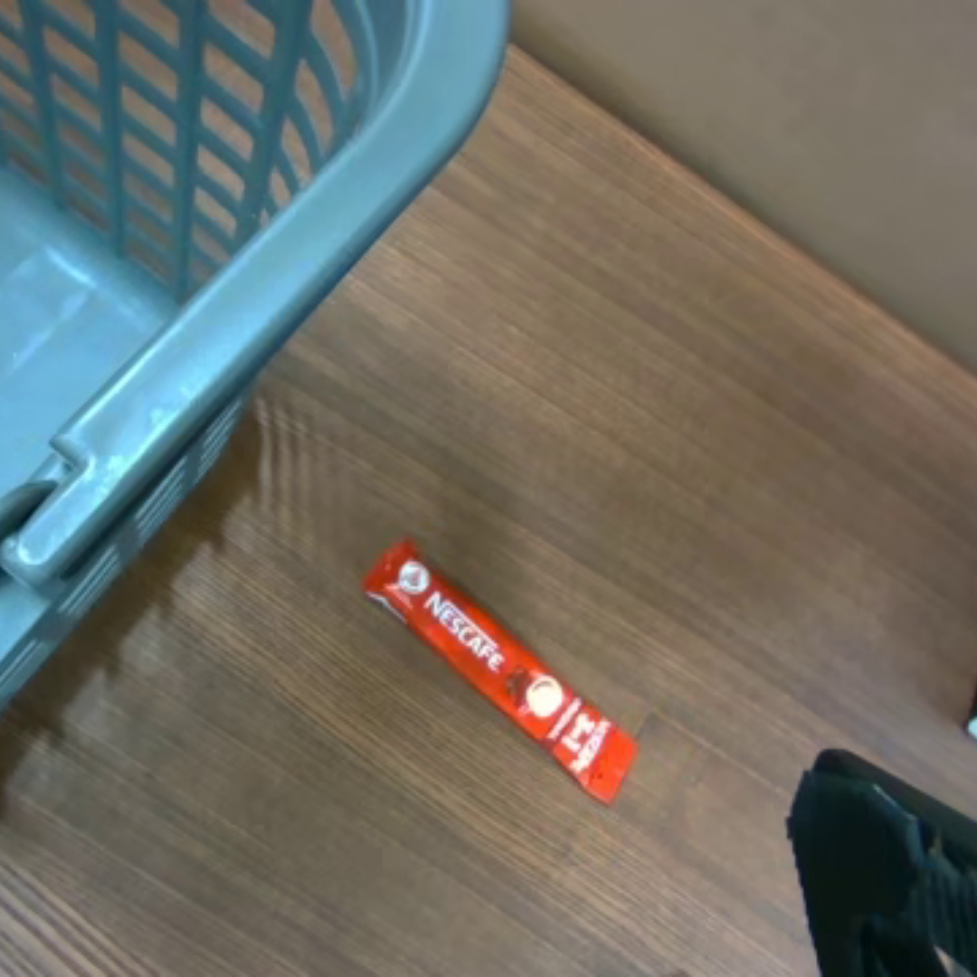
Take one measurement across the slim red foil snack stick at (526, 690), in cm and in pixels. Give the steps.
Real size ≈ 15.6 cm
Endpoints: (380, 559), (622, 776)
Size in the image = √((622 − 380)² + (776 − 559)²) = 325 px
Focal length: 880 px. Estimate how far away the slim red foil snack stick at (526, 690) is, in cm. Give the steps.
Depth = focal length × real size / size in the image = 880 × 15.6 / 325 = 42.2 cm
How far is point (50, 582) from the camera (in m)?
0.129
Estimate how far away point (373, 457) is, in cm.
44.8
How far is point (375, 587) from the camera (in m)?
0.426
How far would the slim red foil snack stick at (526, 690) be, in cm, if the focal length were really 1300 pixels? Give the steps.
Depth = focal length × real size / size in the image = 1300 × 15.6 / 325 = 62.4 cm
